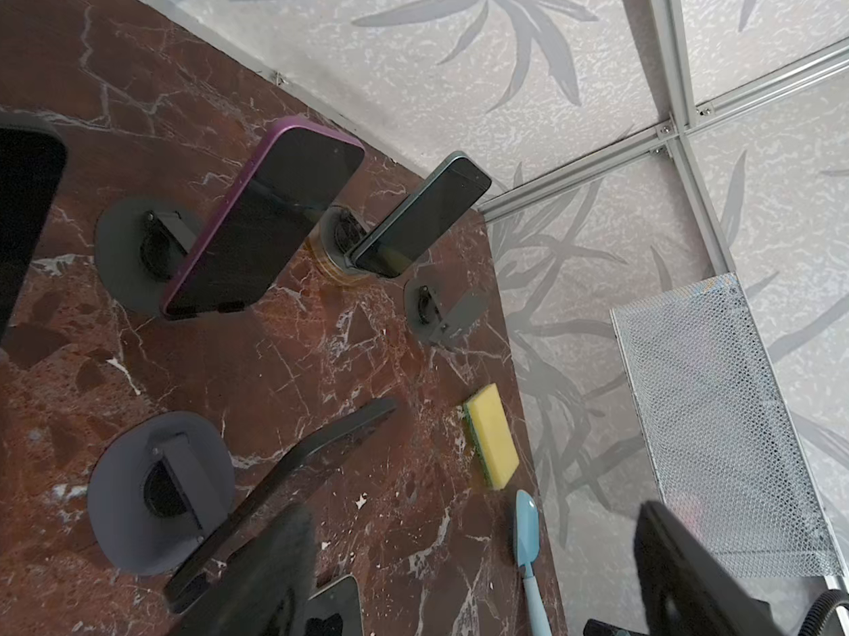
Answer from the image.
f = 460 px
Which direction should the black phone at 458,183 be nudged, right or left, to bring it sideways toward the purple-edged phone at 300,169 in the picture?
Left
If someone who confuses left with right were asked to point at the object on the left here, which would they point at, the purple-edged phone at 300,169 or the black phone at 458,183?
The black phone
If a photographer sorted just the purple-edged phone at 300,169 and the black phone at 458,183 into near and far layers, would the purple-edged phone at 300,169 go in the background or the foreground?
The foreground
Would an on-camera flash light the purple-edged phone at 300,169 less strongly than the black phone at 458,183?
No
